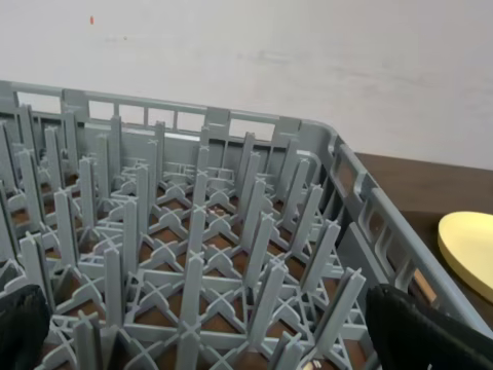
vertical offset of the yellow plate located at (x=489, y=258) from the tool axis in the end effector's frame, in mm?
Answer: down 175 mm
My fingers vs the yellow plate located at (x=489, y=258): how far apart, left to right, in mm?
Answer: right 335 mm
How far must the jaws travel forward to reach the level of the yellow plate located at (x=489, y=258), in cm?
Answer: 24 cm
